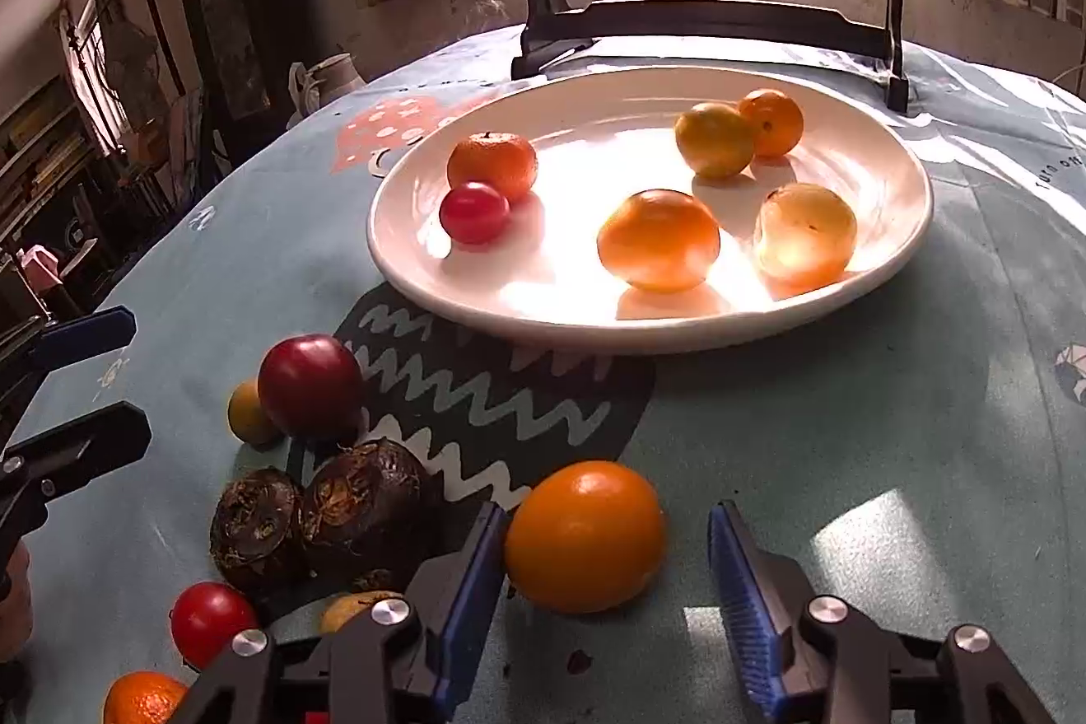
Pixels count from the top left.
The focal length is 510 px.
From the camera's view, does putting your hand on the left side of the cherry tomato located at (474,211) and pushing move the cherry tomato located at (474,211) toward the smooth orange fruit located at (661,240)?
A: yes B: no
A
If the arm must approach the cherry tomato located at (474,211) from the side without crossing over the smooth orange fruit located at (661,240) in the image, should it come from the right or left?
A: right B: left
B
